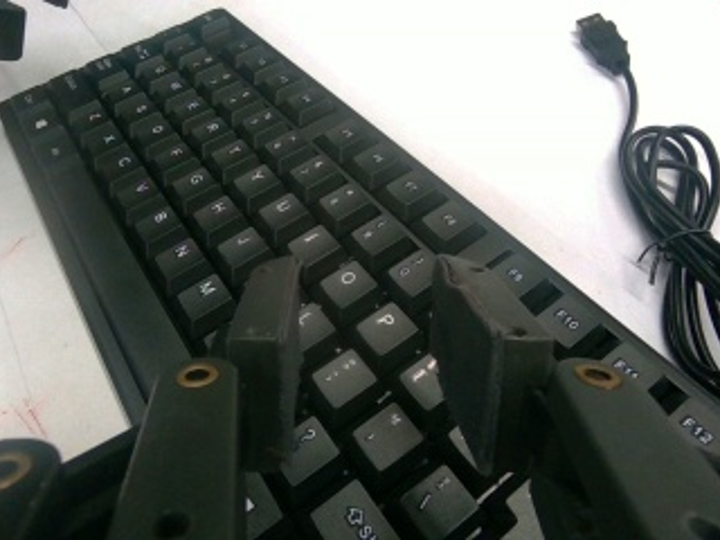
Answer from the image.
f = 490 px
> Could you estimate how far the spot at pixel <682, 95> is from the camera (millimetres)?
237
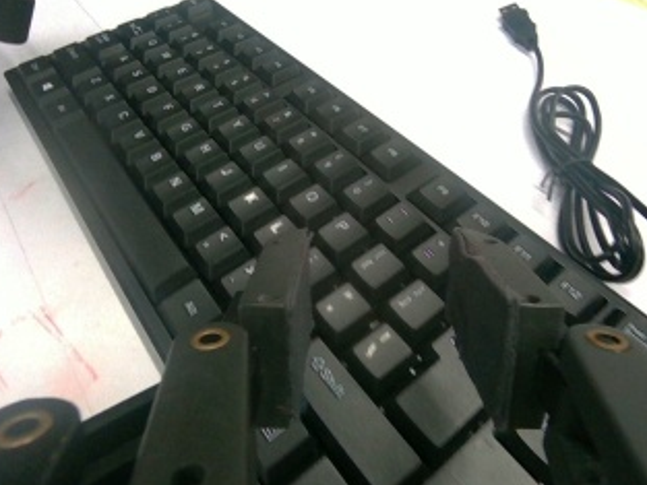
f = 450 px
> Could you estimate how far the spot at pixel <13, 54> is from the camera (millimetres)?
287
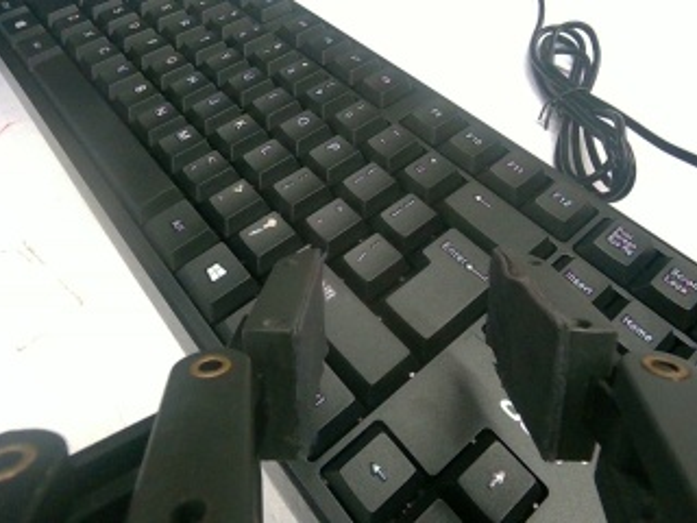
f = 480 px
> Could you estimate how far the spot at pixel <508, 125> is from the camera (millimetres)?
205
